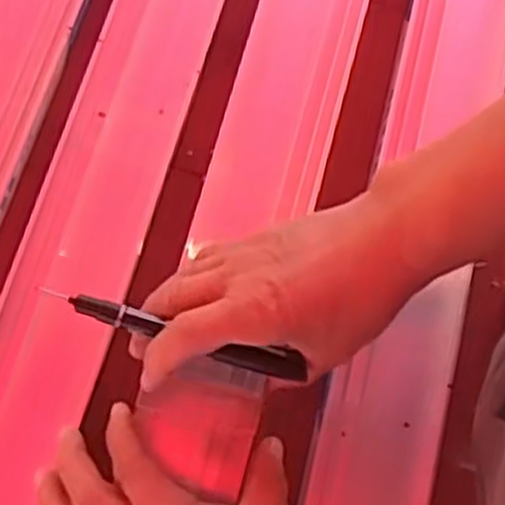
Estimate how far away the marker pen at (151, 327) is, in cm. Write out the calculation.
Edge pixels: (46, 293), (306, 361)
Physical span across the view ~ 14.3 cm
Apparent span = sqrt((306 - 46)**2 + (361 - 293)**2) = 269 px
Focal length ~ 840 px
Distance = focal length * physical span / apparent span = 840 * 14.3 / 269 = 44.7 cm
